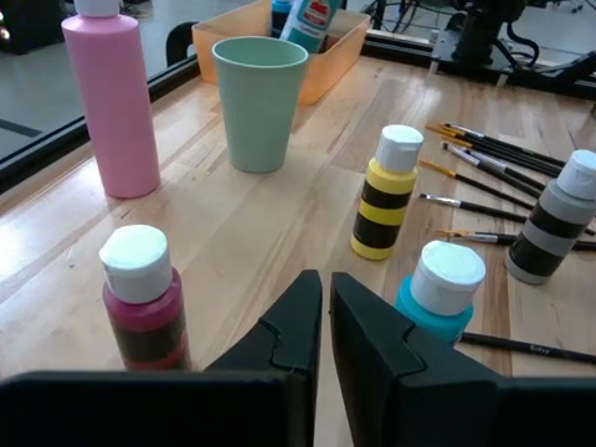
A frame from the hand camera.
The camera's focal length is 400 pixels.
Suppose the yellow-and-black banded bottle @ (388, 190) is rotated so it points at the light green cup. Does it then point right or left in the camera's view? left
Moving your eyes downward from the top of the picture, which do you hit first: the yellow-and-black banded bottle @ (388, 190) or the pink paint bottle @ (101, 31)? the pink paint bottle
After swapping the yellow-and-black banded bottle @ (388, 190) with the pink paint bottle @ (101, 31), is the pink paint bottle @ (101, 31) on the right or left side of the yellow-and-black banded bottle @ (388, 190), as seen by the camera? right
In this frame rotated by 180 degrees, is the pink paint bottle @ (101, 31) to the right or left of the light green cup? right
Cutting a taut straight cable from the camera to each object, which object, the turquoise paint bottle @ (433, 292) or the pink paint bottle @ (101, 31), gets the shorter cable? the turquoise paint bottle
